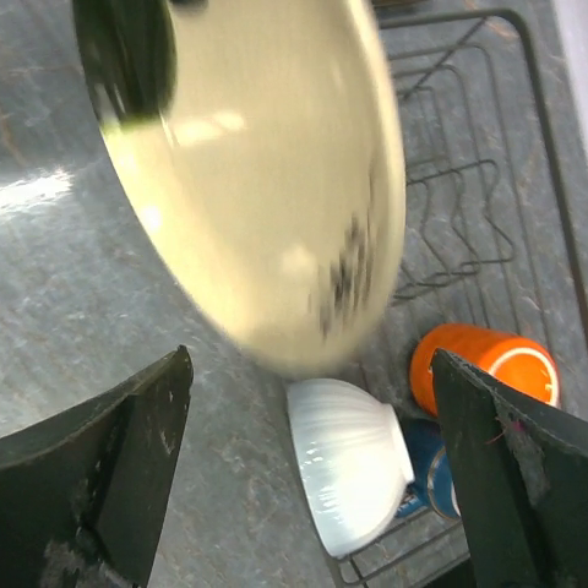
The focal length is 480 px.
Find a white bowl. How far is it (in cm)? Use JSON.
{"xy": [348, 440], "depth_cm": 29.1}
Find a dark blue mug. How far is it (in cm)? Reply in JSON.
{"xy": [433, 490], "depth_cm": 35.3}
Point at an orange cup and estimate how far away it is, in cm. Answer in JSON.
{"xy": [508, 355], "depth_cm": 34.6}
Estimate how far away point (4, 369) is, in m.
0.327
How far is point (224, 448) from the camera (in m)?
0.385
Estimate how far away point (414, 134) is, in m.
0.436
